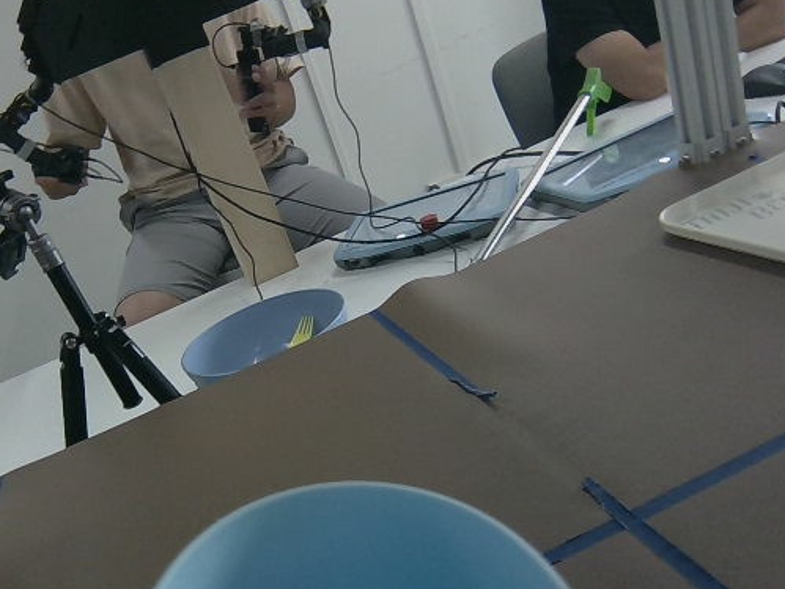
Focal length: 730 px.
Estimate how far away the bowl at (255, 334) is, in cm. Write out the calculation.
Real size ≈ 19.5 cm
Edges: (183, 367), (338, 294)
Size in pixels = √((338 - 183)² + (367 - 294)²) = 171 px
Depth = focal length × real size / size in pixels = 730 × 19.5 / 171 = 83.2 cm
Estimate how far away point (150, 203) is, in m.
1.64
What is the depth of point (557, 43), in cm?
159.6
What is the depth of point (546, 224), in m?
1.04
